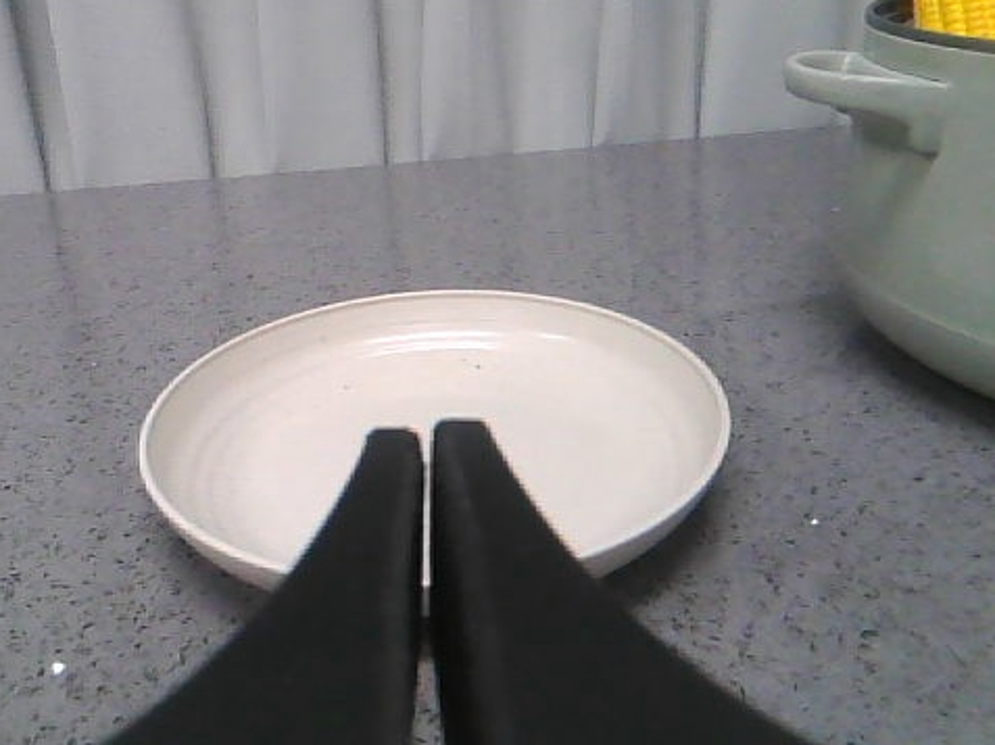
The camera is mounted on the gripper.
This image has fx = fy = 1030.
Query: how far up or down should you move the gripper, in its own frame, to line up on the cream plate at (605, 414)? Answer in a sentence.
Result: The TCP, moving up or down in the gripper's own frame to center on the cream plate at (605, 414), needs to go 12.7 centimetres down.
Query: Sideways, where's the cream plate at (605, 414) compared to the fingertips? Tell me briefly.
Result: Looks like 7.1 centimetres to the right.
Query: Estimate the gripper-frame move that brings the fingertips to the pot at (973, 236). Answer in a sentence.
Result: Measured from the fingertips in the end effector's frame, the pot at (973, 236) lies 18.6 centimetres to the right, 5.5 centimetres down and 21.7 centimetres forward.
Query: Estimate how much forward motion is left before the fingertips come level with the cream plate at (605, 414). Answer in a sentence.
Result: That'd be 22.5 centimetres.
